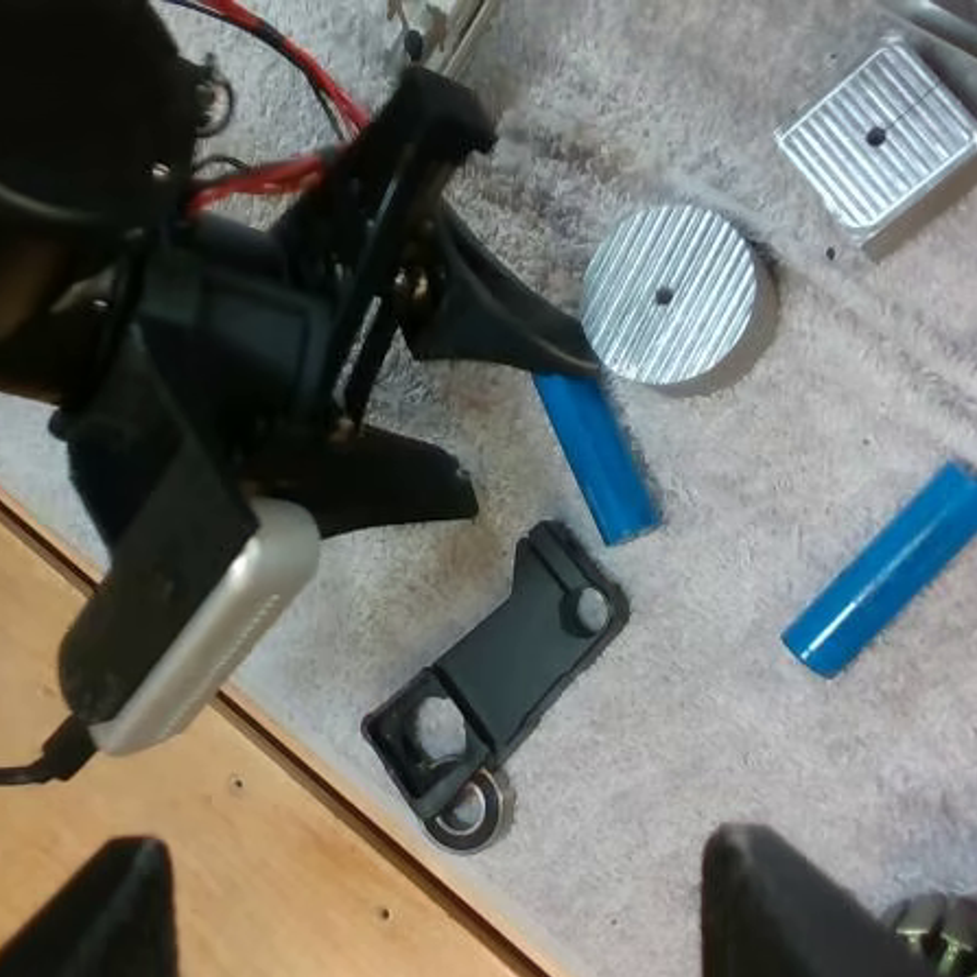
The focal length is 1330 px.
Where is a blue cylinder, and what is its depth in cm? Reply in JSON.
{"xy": [956, 503], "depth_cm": 34.5}
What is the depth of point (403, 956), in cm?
43.9
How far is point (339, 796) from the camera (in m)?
0.452
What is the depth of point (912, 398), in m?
0.362
